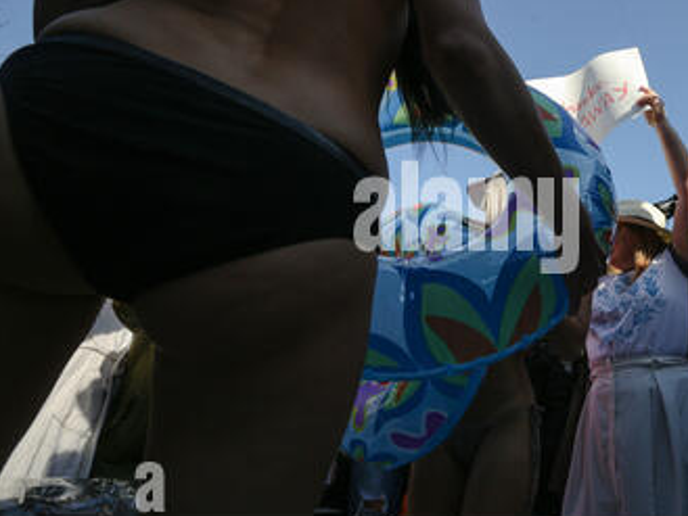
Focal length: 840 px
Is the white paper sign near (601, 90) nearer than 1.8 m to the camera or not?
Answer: no
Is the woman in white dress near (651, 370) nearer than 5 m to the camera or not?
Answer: yes
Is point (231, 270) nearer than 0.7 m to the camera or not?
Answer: no
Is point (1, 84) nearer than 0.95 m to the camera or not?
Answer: no
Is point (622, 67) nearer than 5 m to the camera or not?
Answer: yes
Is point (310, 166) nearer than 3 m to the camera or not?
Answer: yes
